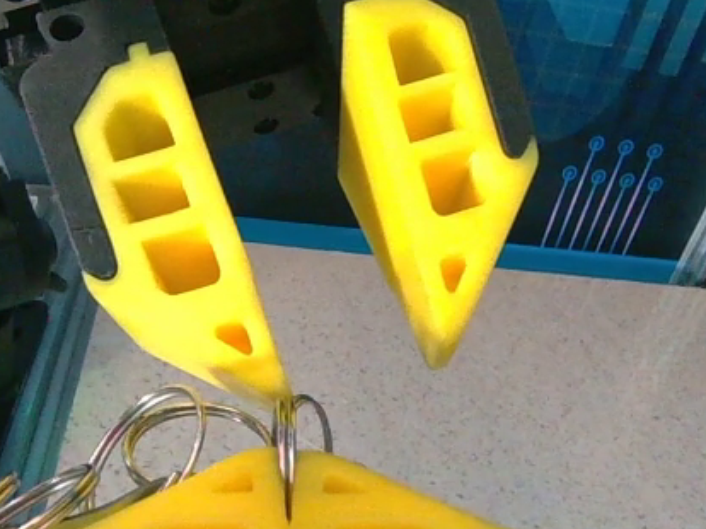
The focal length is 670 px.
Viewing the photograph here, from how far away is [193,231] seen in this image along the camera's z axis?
10.5 cm

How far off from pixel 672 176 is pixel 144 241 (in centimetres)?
82.1

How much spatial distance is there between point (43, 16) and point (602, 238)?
2.660ft

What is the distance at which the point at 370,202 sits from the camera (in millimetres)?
132

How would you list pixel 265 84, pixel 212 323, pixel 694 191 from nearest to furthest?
pixel 212 323, pixel 265 84, pixel 694 191

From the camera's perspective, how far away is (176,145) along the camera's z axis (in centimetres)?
10.6

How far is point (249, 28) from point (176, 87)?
0.124 feet

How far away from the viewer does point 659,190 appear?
0.818 metres

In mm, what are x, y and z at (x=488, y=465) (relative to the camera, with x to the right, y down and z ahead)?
(93, 139, 480)

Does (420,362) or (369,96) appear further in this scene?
(420,362)

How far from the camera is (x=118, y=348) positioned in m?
0.491

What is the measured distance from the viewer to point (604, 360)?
63.0 centimetres

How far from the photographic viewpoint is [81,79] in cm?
10.5

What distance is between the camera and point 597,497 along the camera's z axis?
0.478m

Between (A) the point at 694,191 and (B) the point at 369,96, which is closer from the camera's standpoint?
(B) the point at 369,96

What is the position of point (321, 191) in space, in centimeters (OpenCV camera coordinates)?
(-3.6, -8.0, 73.5)

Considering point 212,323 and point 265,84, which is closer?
point 212,323

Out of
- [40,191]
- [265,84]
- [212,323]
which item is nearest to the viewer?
[212,323]

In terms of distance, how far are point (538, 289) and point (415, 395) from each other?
0.824 ft

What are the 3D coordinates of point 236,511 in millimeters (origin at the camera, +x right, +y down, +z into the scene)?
(-13, 27, 74)

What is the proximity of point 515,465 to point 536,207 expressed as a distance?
0.386 metres

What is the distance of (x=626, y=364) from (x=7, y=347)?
0.518 m

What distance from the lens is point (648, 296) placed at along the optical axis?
2.507 feet
